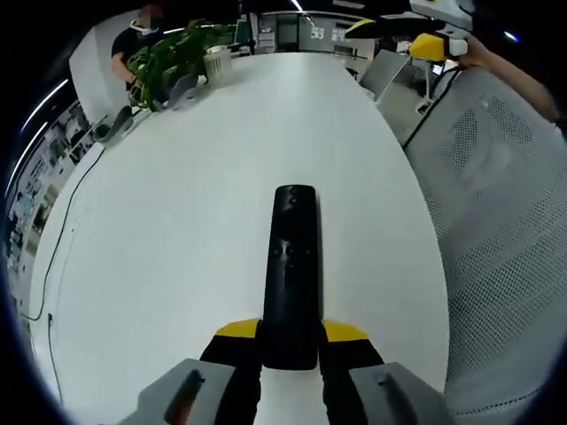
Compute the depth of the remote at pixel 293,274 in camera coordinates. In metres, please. 0.125 m
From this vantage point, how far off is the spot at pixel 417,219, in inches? 7.3 in
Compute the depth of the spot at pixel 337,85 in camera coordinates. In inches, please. 15.2 in
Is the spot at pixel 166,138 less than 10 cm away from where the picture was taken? no
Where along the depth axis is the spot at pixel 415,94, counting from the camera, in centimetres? 192.2 cm
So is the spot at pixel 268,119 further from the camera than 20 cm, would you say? yes
